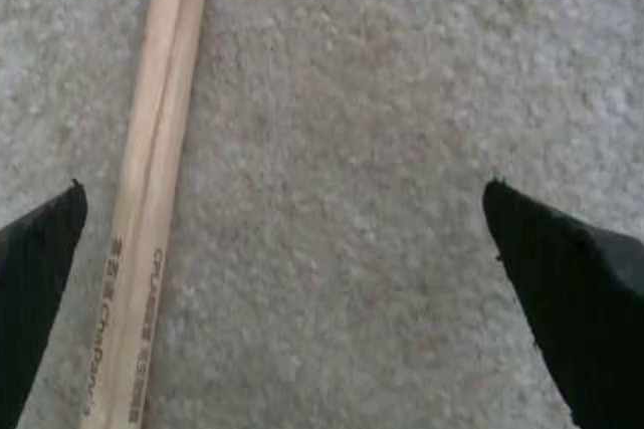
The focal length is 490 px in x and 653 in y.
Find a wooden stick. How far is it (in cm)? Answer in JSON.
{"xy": [112, 420], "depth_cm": 13.1}
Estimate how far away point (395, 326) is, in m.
0.14
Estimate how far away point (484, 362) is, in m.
0.14
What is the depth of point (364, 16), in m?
0.14
